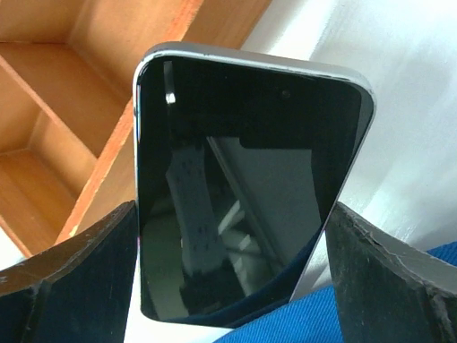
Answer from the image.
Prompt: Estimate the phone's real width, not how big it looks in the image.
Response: Looks like 6.6 cm.

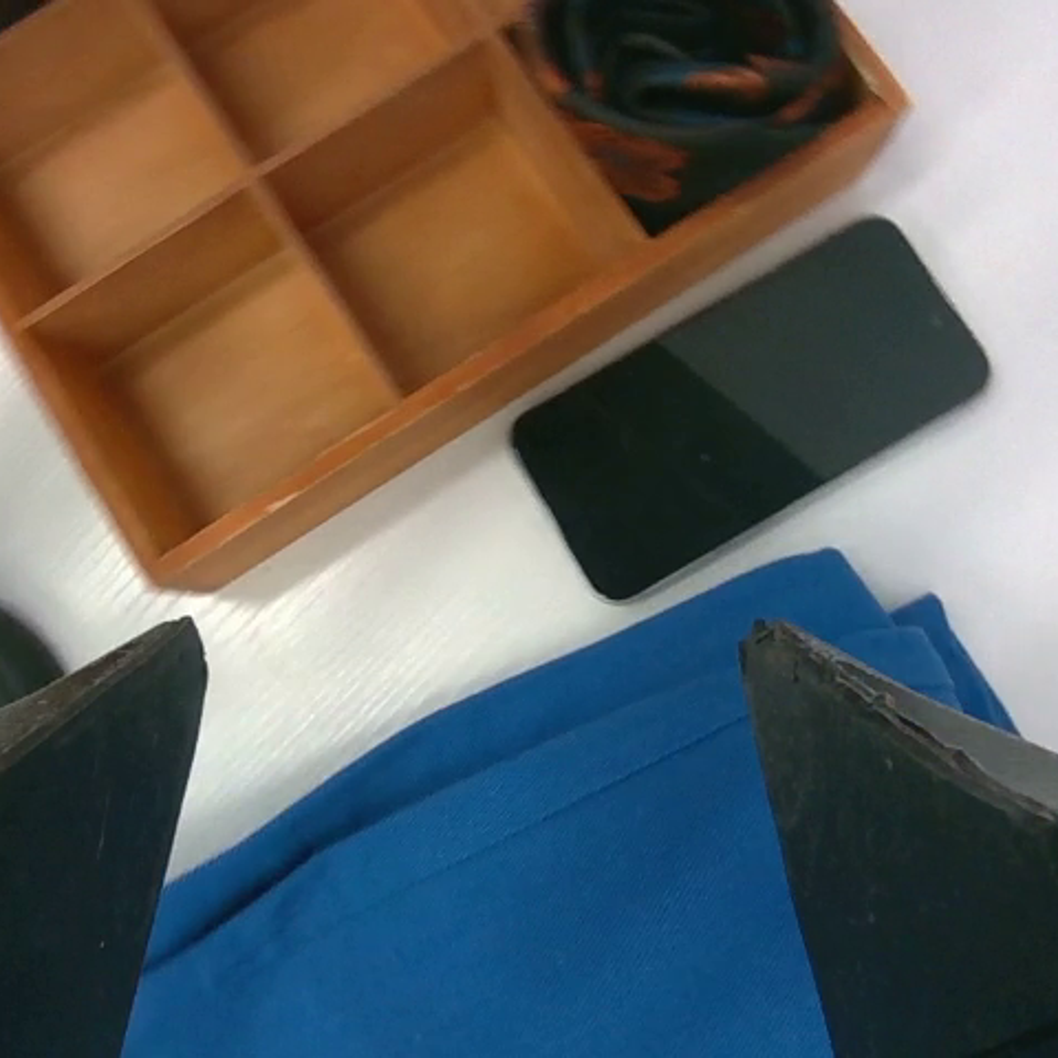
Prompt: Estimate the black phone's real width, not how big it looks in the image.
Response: Looks like 6.8 cm.

